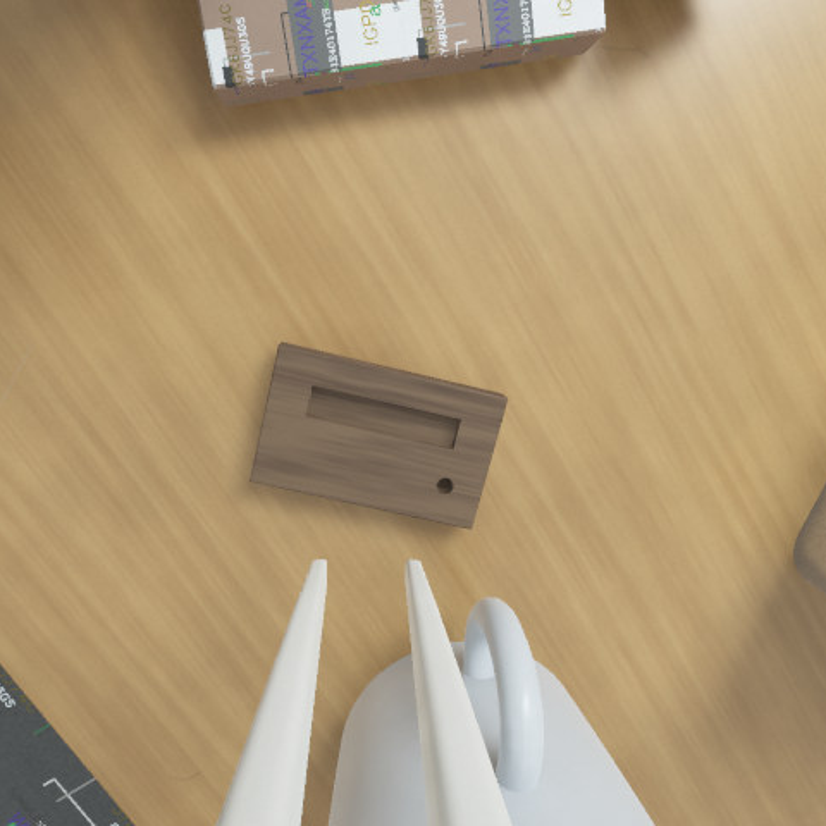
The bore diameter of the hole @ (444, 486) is 0.005 m.
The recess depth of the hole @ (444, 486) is 0.005 m.
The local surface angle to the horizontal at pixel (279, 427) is 0°.
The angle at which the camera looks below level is 78°.
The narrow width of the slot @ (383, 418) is 0.010 m.
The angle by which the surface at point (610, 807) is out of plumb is 2°.
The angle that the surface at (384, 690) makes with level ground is 85°.
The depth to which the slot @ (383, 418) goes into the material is 0.004 m.
